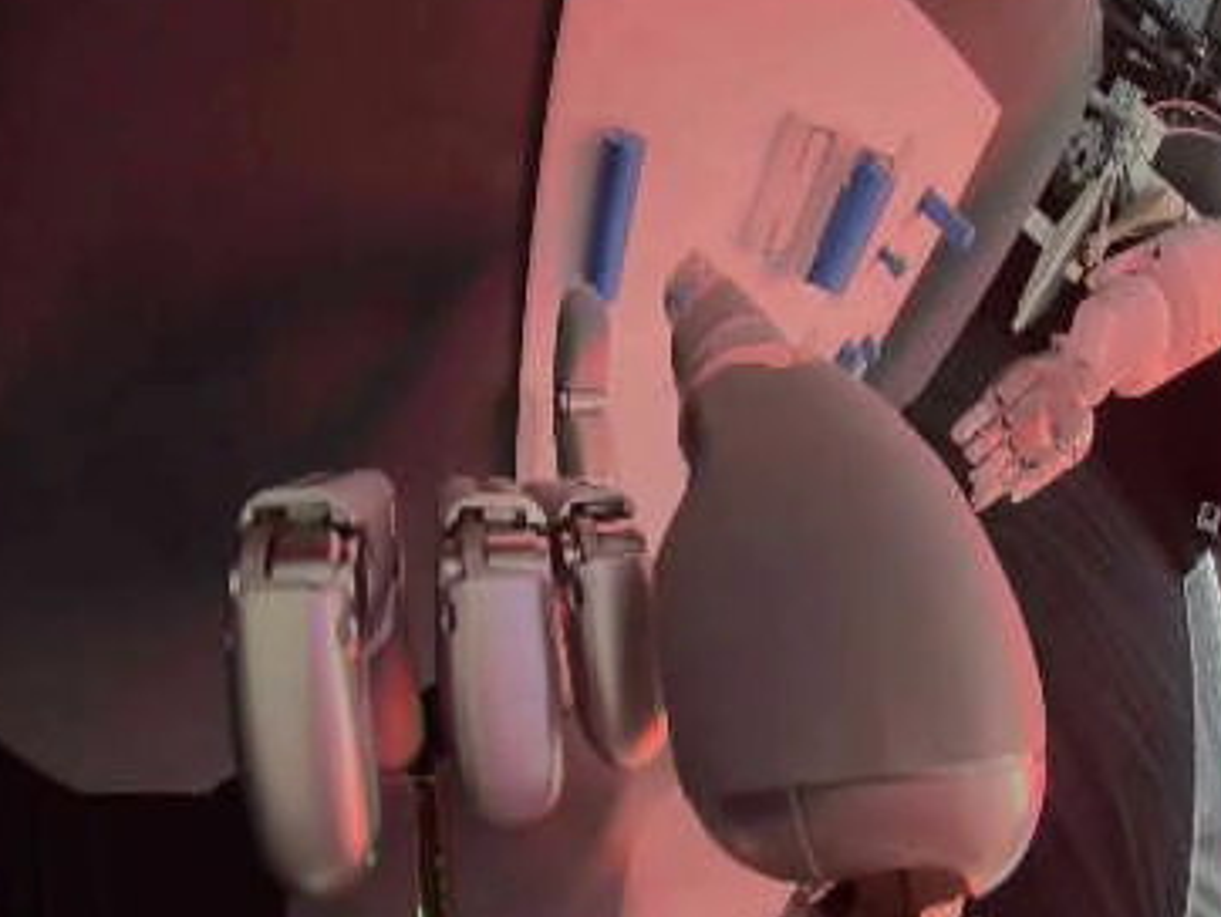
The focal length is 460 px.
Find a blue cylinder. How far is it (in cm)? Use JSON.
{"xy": [861, 207], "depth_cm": 20.3}
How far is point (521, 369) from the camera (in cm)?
17.7
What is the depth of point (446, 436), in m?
0.172
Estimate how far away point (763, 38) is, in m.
0.146
